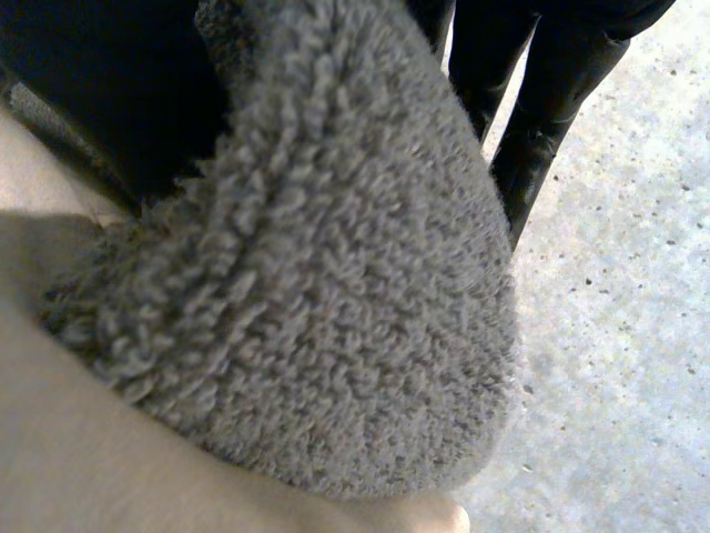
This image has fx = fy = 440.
<question>How much distance separates the camera from pixel (x=649, y=340)?</question>
<answer>around 48.3 cm</answer>
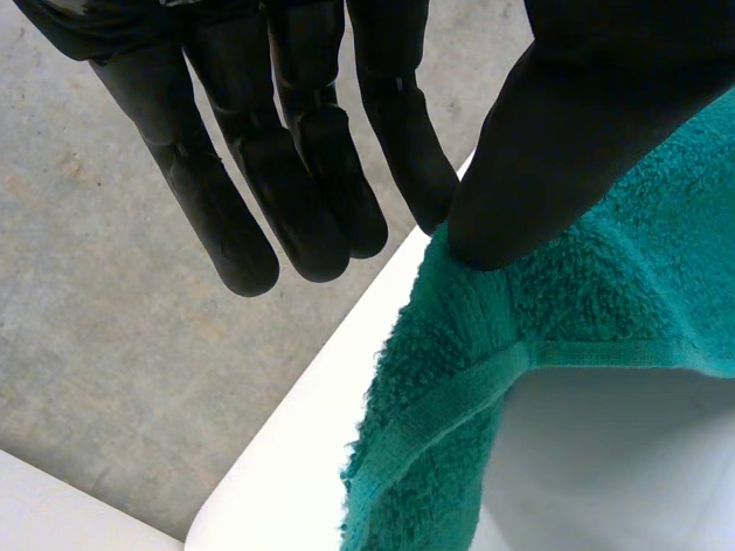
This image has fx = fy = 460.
<question>How much distance separates the camera from pixel (x=9, y=176)?</question>
<answer>around 54.6 cm</answer>
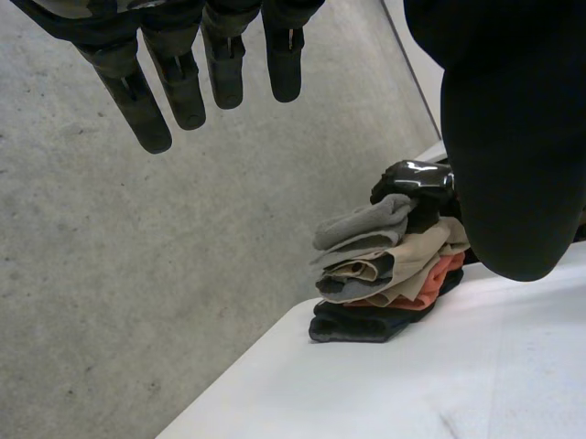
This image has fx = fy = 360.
<question>How much distance separates the camera from pixel (x=393, y=103)?</question>
<answer>around 208.7 cm</answer>
